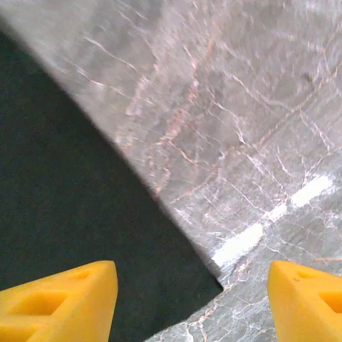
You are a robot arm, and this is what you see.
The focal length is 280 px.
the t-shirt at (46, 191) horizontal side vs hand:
left
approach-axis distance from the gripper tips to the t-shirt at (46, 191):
6.0 centimeters
